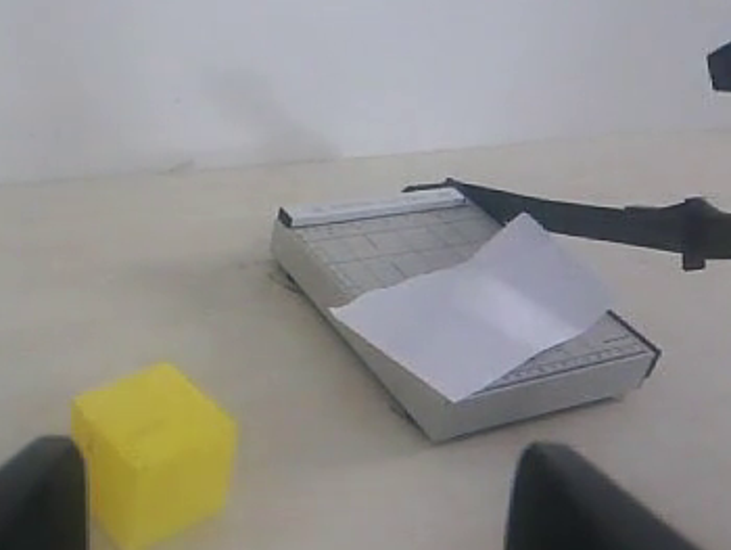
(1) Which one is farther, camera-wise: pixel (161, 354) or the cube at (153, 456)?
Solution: pixel (161, 354)
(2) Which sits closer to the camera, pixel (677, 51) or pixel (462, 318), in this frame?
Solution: pixel (462, 318)
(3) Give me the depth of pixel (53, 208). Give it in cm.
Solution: 76.8
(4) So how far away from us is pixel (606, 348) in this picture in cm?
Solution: 68.4
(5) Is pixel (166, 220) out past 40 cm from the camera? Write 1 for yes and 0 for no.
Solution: 1
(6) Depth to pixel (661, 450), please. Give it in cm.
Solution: 66.6
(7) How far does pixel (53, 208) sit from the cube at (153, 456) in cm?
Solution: 34.7
